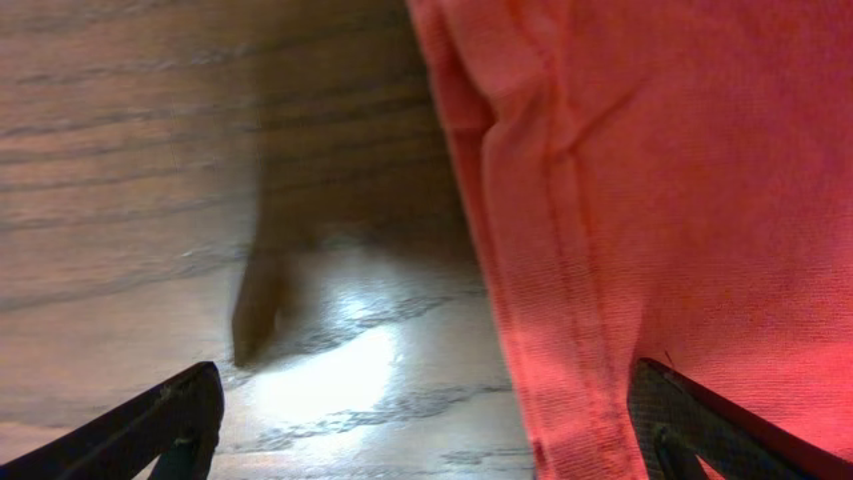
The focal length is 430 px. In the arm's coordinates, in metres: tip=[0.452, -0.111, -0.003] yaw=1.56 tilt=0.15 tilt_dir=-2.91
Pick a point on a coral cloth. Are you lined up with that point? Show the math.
Coral cloth: at (647, 118)
Going straight down, the gripper lands at: (423, 377)
Error right in the picture ≈ 0.042 m
Error up in the picture ≈ 0.058 m
Picture right, in the arm's axes = (cos(yaw), sin(yaw)) = (cos(1.56), sin(1.56)) = (0.011, 1.000)
Picture up, in the arm's axes = (-sin(yaw), cos(yaw)) = (-1.000, 0.011)
Move = error right × picture right + error up × picture up = 0.042 × (0.011, 1.000) + 0.058 × (-1.000, 0.011) = (-0.058, 0.043) m
Target = tip + move = (0.452, -0.111) + (-0.058, 0.043) = (0.394, -0.068) m
Length of the move = √((-0.058)² + 0.043²) = 0.072 m
Lined up (within 0.02 m)? 0.072 ≥ 0.02, so no
